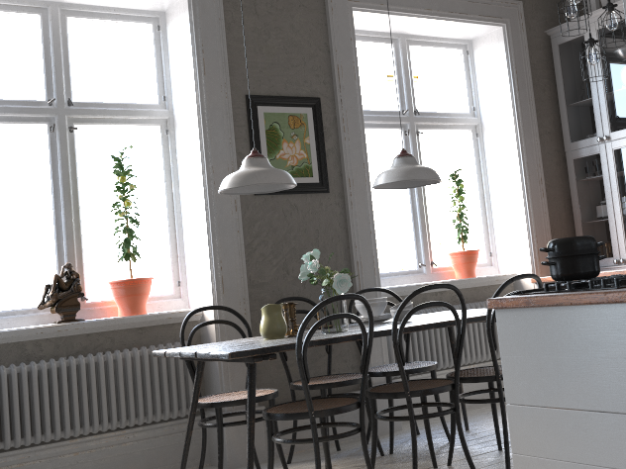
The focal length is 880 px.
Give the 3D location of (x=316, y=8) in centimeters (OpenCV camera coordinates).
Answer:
(2, -147, 567)

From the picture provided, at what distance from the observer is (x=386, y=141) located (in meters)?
10.7

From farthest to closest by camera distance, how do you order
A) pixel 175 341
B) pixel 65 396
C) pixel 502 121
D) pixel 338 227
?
pixel 502 121, pixel 338 227, pixel 175 341, pixel 65 396

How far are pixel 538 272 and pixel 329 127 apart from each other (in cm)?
198

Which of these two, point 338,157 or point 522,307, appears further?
point 338,157

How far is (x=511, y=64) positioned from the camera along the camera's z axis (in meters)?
6.45

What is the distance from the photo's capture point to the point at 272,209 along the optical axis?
5.37 m

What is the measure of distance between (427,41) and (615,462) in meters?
4.58

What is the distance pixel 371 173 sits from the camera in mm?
10544

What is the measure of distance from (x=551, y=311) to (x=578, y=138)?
13.3 ft

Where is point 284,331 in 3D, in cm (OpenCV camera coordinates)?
(-13, 47, 433)

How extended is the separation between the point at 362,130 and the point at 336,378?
168 centimetres

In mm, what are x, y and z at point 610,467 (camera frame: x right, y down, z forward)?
(881, 692, 2569)

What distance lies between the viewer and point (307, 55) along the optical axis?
220 inches

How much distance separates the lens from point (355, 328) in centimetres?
452

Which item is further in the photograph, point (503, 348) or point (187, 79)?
point (187, 79)

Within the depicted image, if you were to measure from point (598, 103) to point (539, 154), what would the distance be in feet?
1.90

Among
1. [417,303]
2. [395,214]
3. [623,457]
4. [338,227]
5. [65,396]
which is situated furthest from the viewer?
[395,214]

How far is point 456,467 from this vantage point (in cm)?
435

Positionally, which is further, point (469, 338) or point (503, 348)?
point (469, 338)

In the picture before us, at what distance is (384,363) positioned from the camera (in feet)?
18.4

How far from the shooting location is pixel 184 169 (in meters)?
5.39

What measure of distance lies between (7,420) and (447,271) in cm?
317
